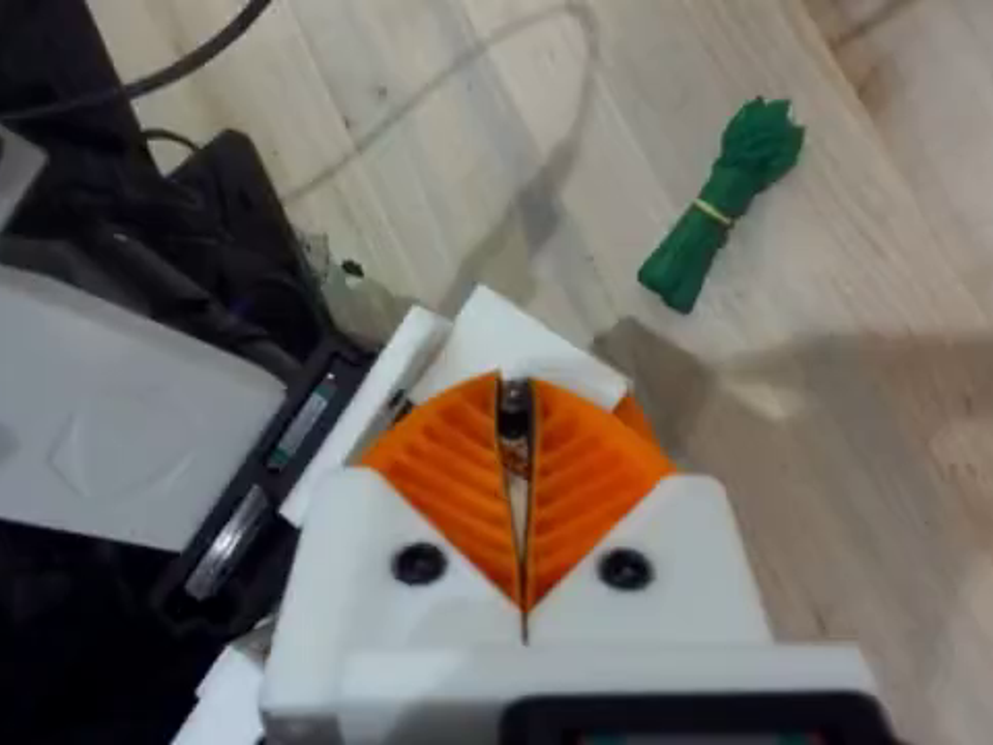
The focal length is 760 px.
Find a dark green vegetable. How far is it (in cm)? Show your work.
Position in the image: (723, 201)
Opposite edges: (655, 292), (789, 103)
Apparent size = sqrt((789 - 655)^2 + (292 - 103)^2) = 232 px
Physical size: about 9.7 cm
Depth = focal length * physical size / apparent size = 760 * 9.7 / 232 = 31.8 cm
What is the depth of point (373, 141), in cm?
42.3
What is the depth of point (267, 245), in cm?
43.6
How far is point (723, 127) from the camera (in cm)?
35.5
